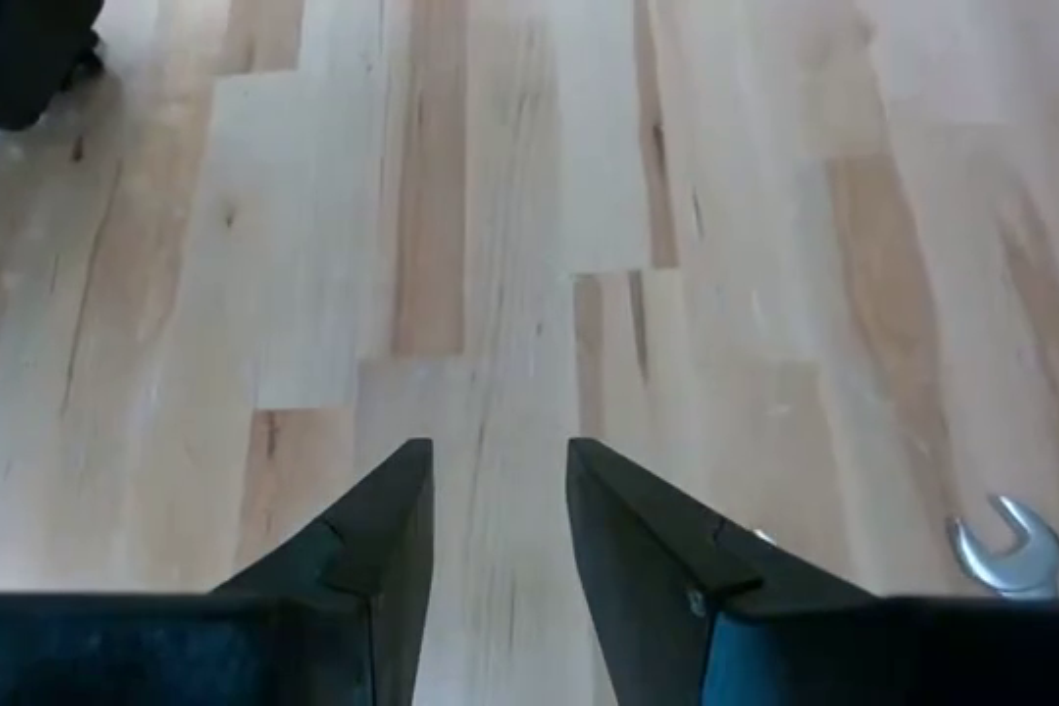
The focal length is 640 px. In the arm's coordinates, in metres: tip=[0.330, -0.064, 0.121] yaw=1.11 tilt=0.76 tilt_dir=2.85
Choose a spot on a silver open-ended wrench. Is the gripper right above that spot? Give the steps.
Silver open-ended wrench: at (1020, 569)
Where the gripper would land: (538, 550)
Gap right in the picture ≈ 0.152 m
Gap up in the picture ≈ -0.009 m
Picture right, in the arm's axes = (cos(yaw), sin(yaw)) = (cos(1.11), sin(1.11)) = (0.445, 0.896)
Picture up, in the arm's axes = (-sin(yaw), cos(yaw)) = (-0.896, 0.445)
Move = gap right * picture right + gap up * picture up = 0.152 * (0.445, 0.896) + (-0.009) * (-0.896, 0.445) = (0.076, 0.132) m
Target = tip + move = (0.330, -0.064) + (0.076, 0.132) = (0.406, 0.068) m
Length of the move = sqrt(0.076^2 + 0.132^2) = 0.152 m
Lined up (within 0.02 m)? 0.152 >= 0.02, so no
